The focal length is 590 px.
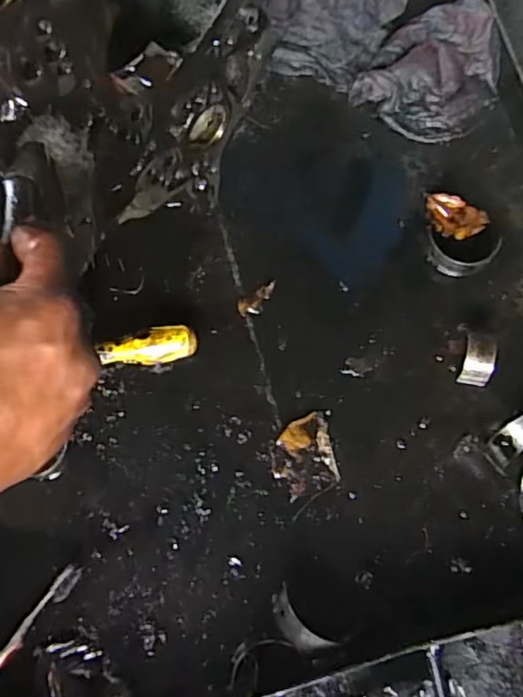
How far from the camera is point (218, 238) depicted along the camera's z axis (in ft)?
1.874

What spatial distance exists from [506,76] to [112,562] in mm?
611

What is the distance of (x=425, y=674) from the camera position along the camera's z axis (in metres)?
0.461

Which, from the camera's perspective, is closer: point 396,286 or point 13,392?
point 13,392

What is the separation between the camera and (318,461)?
52.0 centimetres

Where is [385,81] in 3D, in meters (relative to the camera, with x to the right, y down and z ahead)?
(0.127, -0.273, 0.605)

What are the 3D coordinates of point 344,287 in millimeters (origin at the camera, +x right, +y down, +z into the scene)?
(79, -58, 565)

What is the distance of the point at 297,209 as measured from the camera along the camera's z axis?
58.5cm

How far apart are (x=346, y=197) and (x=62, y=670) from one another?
1.623 feet

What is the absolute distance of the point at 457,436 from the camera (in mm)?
526

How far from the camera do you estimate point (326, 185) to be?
23.43 inches

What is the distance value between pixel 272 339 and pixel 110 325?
15.1cm

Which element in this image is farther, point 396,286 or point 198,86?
point 396,286

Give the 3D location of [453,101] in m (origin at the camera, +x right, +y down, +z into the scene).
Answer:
(0.200, -0.258, 0.616)

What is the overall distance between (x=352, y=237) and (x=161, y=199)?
19.8 cm

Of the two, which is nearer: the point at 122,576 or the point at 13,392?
the point at 13,392

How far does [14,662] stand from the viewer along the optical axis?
0.489 meters

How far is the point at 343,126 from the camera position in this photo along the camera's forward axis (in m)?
0.618

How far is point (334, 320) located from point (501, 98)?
30.6 centimetres

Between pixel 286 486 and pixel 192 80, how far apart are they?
1.088 ft

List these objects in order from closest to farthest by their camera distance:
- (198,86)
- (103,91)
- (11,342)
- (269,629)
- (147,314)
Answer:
(11,342), (103,91), (198,86), (269,629), (147,314)

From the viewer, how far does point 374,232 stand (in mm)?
583

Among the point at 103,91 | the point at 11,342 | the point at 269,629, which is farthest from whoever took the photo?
the point at 269,629
